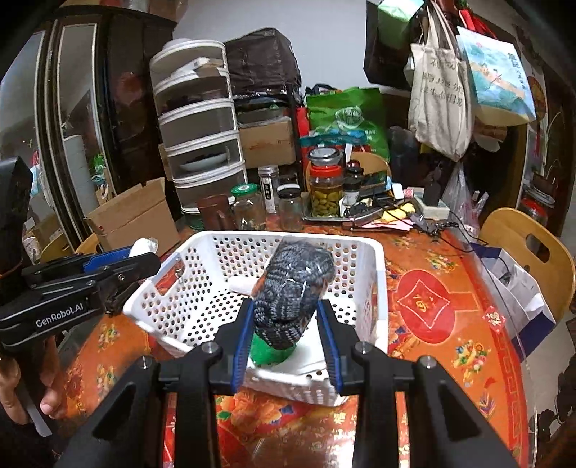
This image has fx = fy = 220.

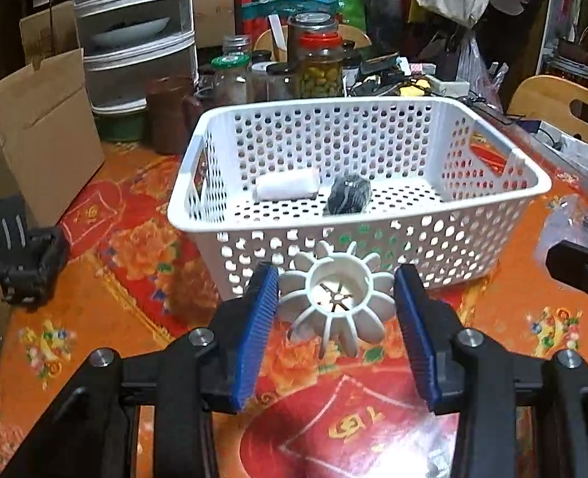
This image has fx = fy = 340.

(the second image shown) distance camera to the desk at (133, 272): 35.3 cm.
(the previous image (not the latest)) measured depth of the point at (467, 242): 43.9 cm.
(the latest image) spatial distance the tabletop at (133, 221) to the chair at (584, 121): 98.6 cm.
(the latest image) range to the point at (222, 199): 38.9 cm.
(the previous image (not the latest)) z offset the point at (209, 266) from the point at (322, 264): 26.6 cm.
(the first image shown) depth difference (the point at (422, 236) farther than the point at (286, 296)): 37.6 cm.
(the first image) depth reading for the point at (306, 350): 28.1 cm.
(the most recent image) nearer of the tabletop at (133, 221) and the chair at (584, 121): The tabletop.
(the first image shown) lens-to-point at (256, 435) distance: 19.6 cm.
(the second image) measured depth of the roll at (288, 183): 40.4 cm.
